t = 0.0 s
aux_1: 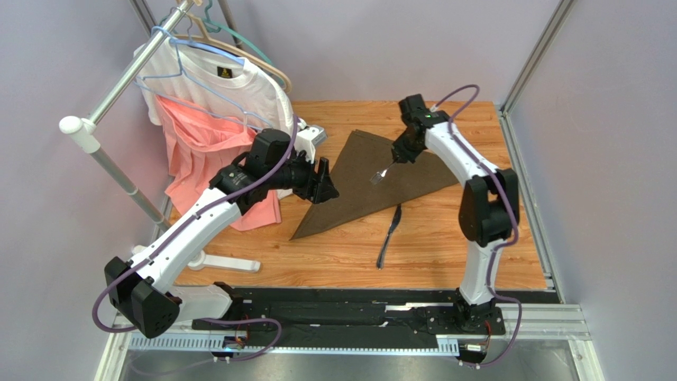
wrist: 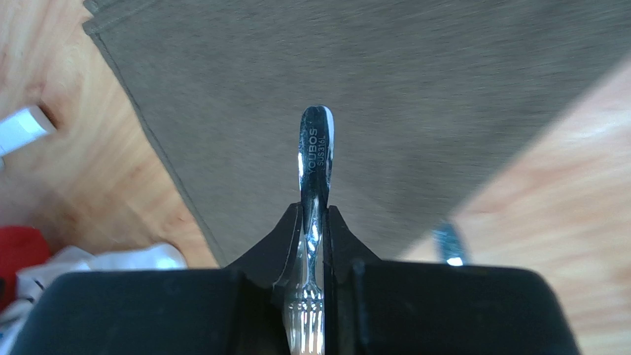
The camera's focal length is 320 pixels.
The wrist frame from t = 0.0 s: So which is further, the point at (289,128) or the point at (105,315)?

point at (289,128)

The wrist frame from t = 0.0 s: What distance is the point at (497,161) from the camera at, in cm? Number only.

21.1

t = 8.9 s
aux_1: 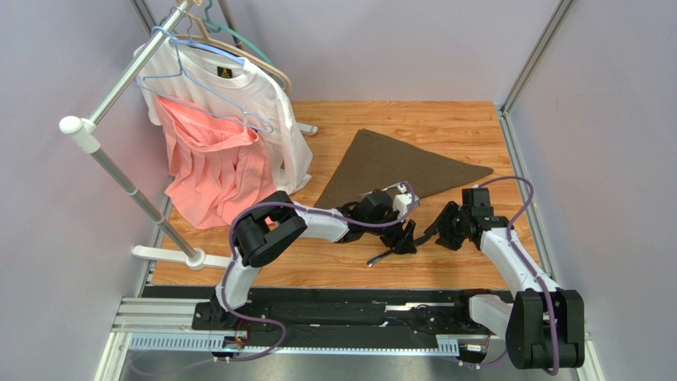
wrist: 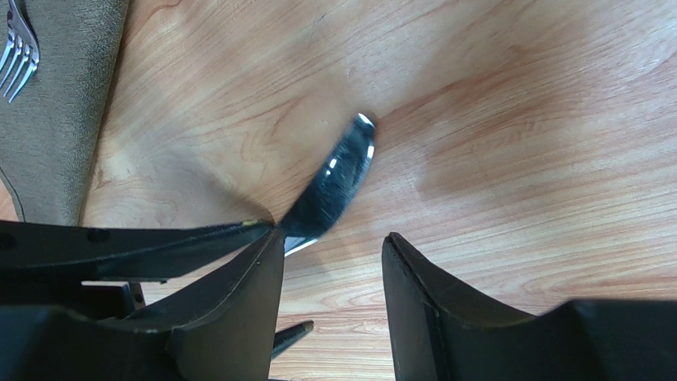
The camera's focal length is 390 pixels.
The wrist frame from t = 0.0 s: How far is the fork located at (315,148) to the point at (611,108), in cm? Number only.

17.9

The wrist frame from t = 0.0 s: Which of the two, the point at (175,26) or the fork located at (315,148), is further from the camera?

point at (175,26)

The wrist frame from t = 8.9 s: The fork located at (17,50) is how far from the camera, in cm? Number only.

22.8

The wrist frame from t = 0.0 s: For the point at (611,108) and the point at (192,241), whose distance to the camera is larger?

point at (192,241)

